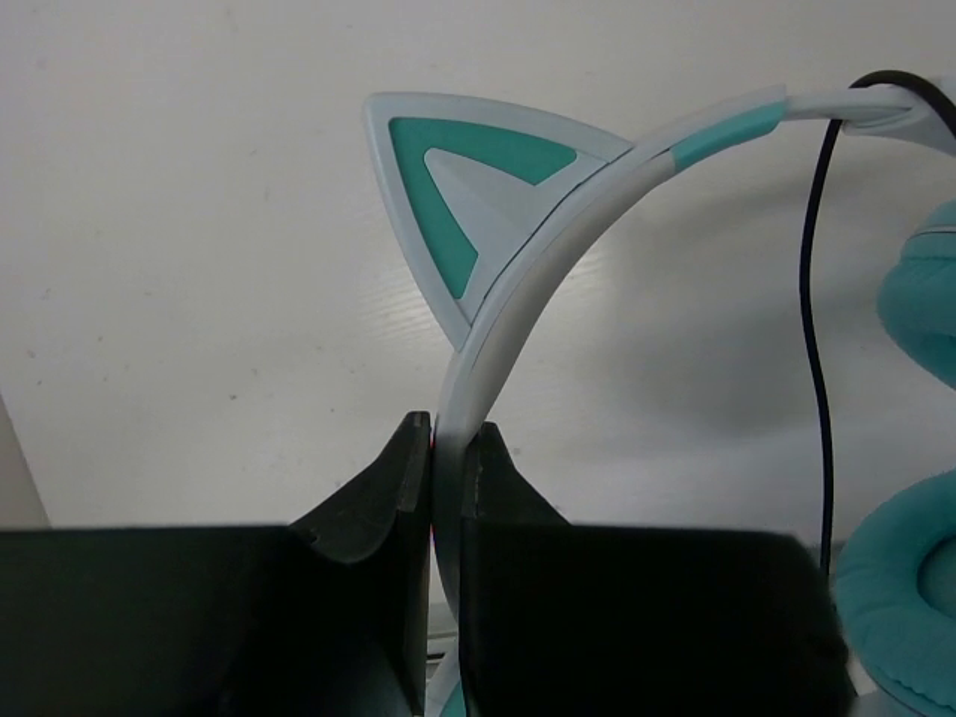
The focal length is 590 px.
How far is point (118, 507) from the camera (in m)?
0.433
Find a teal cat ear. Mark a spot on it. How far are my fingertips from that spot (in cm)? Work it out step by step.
Where the fingertips would meet: at (454, 429), depth ~ 14.9 cm
Teal cat ear: at (472, 172), depth ~ 11.7 cm
Forward = object depth - fingertip depth = 11.7 - 14.9 = -3.2 cm
Right of the fingertips ~ 0.5 cm
Down from the fingertips ~ -5.5 cm
Total distance = sqrt(forward**2 + right**2 + down**2) = sqrt((-3.2)**2 + 0.5**2 + (-5.5)**2) = 6.4 cm
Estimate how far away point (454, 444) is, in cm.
12.2
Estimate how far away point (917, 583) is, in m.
0.155
